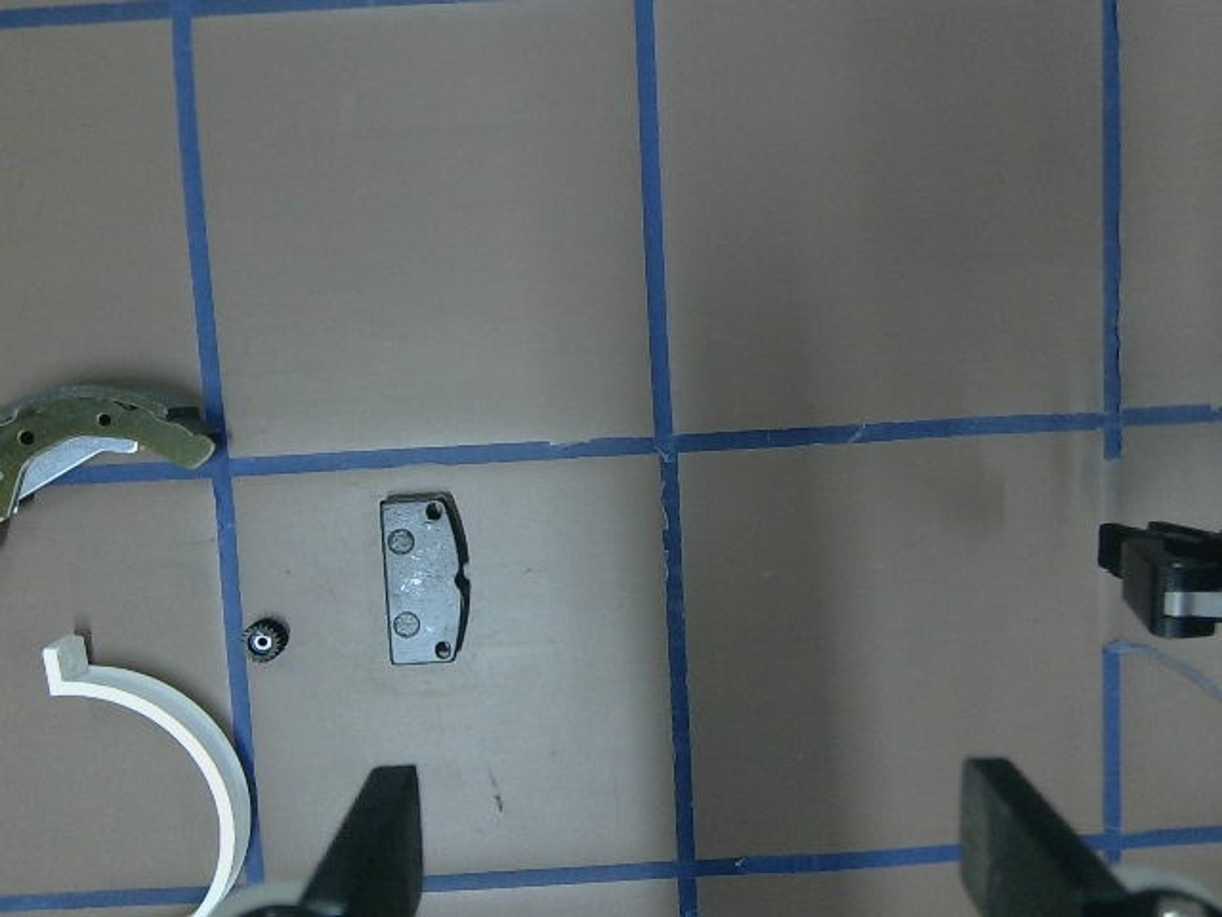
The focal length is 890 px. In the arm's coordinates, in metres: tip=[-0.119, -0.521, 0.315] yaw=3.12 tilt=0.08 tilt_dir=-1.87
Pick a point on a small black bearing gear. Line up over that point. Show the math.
Small black bearing gear: pixel (264, 639)
Spot straight below the gripper: (631, 546)
Error right in the image ≈ -0.200 m
Error up in the image ≈ -0.045 m
Image right, in the arm's axes = (cos(yaw), sin(yaw)) = (cos(3.12), sin(3.12)) = (-1.000, 0.022)
Image up, in the arm's axes = (-sin(yaw), cos(yaw)) = (-0.022, -1.000)
Move = error right × image right + error up × image up = -0.200 × (-1.000, 0.022) + (-0.045) × (-0.022, -1.000) = (0.201, 0.041) m
Goal = tip + move = (-0.119, -0.521) + (0.201, 0.041) = (0.082, -0.480) m
Length of the move = √(0.201² + 0.041²) = 0.205 m
Lined up before the move (within 0.02 m)? 0.205 ≥ 0.02, so no
